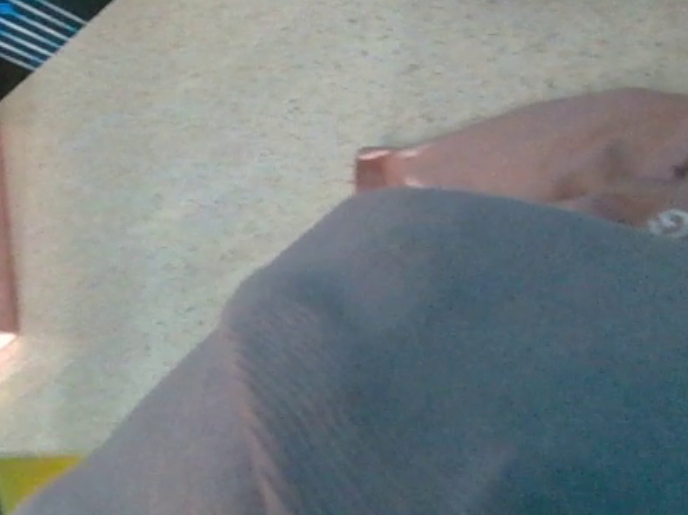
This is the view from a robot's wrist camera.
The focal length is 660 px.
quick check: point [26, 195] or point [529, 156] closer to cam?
Point [529, 156].
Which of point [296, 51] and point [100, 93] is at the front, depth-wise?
Point [296, 51].
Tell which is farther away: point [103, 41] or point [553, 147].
Point [103, 41].
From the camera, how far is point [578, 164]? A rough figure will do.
Around 38 cm.
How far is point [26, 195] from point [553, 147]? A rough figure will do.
Around 62 cm.
